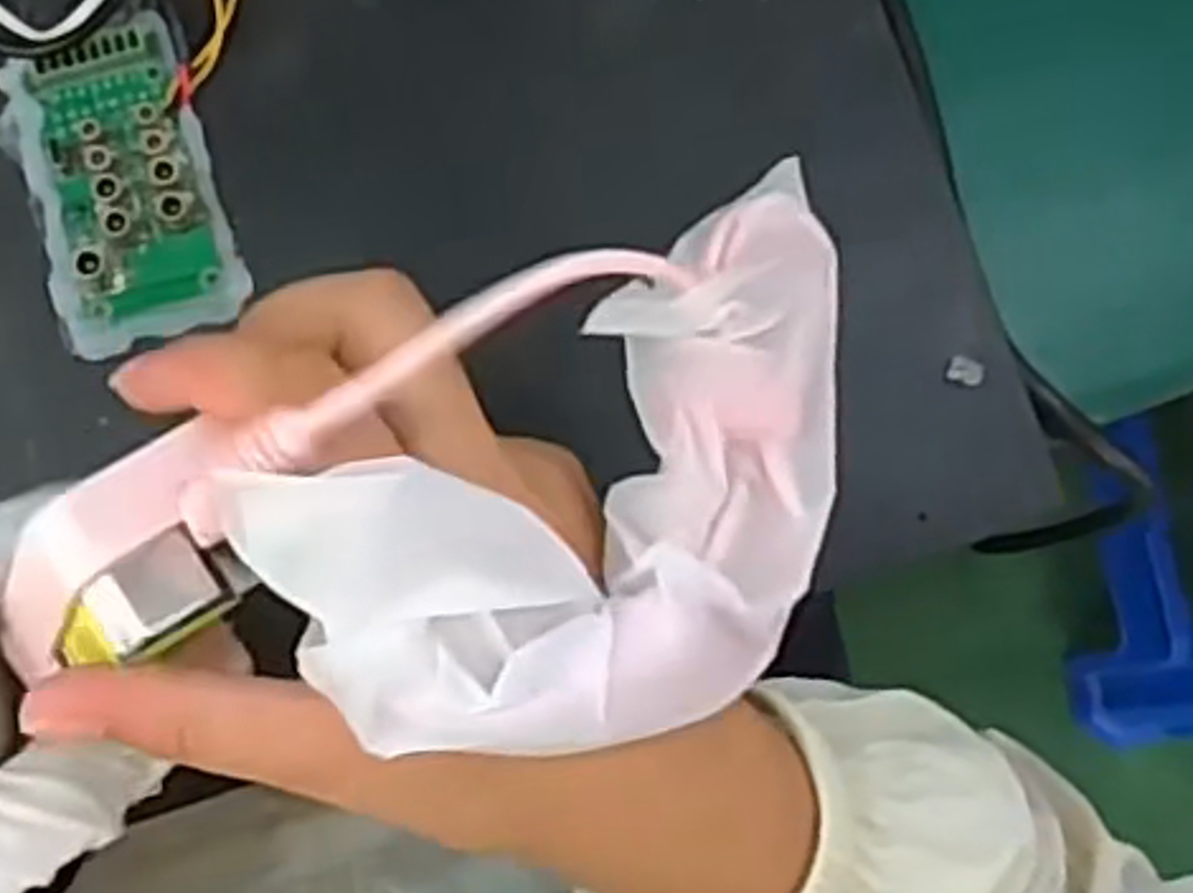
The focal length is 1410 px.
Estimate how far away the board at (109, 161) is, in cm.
39.6
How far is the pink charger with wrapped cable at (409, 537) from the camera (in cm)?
25.8
